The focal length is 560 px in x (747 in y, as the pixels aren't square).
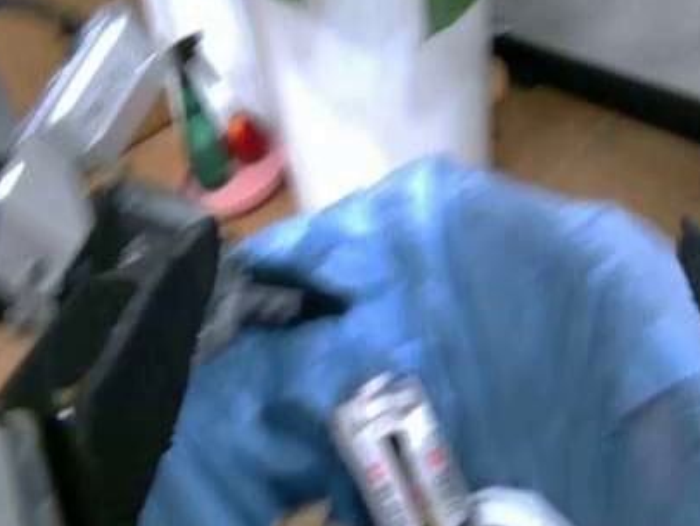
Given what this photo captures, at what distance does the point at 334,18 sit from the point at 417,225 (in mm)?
452

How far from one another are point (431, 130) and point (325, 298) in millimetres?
524

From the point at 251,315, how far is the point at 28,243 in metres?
0.09

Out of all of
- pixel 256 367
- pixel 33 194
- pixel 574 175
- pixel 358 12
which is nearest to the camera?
pixel 33 194

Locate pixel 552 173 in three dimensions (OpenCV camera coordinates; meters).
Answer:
(0.335, -0.111, 0.900)

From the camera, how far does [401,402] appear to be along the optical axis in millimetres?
282

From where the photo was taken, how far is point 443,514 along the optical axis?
277 millimetres

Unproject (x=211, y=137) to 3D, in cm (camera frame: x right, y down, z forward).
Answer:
(-24.5, -16.9, 101.6)

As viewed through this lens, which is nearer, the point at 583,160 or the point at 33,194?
the point at 33,194

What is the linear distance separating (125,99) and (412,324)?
0.15 metres

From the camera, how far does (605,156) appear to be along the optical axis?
2.958 ft

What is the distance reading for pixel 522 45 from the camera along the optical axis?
1071 millimetres

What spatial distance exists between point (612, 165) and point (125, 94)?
2.815 ft

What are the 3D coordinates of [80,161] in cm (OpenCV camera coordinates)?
(-9.5, -2.7, 20.5)

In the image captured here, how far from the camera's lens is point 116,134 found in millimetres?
208

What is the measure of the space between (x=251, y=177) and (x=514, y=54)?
0.55 meters

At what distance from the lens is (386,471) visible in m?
0.28

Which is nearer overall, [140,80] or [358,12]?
[140,80]

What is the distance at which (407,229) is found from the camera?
26.3cm

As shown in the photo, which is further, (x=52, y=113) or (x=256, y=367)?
(x=256, y=367)

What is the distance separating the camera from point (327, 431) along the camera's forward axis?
286 mm

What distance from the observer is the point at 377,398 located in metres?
0.28

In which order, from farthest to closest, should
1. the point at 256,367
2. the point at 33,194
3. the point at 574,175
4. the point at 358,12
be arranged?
the point at 574,175, the point at 358,12, the point at 256,367, the point at 33,194
